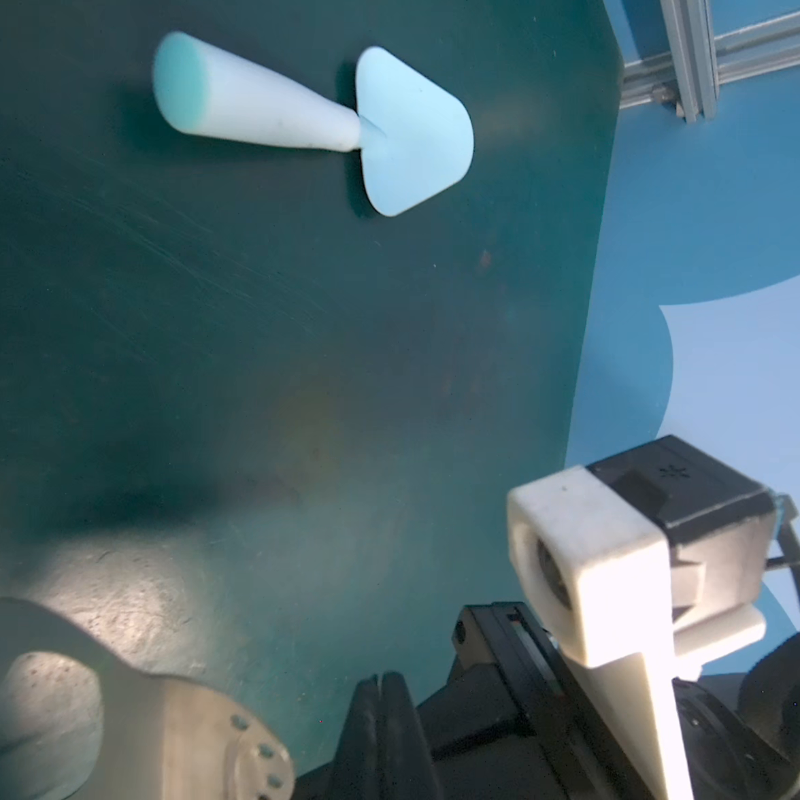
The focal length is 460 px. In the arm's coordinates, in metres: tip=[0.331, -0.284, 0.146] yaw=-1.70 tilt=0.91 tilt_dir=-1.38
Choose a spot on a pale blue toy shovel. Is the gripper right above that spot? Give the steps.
Pale blue toy shovel: at (313, 118)
Spot straight below the gripper: (103, 526)
Gap right in the image ≈ 0.087 m
Gap up in the image ≈ 0.150 m
Image right, in the arm's axes = (cos(yaw), sin(yaw)) = (cos(-1.70), sin(-1.70)) = (-0.129, -0.992)
Image up, in the arm's axes = (-sin(yaw), cos(yaw)) = (0.992, -0.129)
Move = gap right × image right + gap up × image up = 0.087 × (-0.129, -0.992) + 0.150 × (0.992, -0.129) = (0.138, -0.106) m
New position = tip + move = (0.331, -0.284) + (0.138, -0.106) = (0.469, -0.390) m
Distance to move = √(0.138² + (-0.106)²) = 0.174 m
Lined up (within 0.02 m)? 0.174 ≥ 0.02, so no
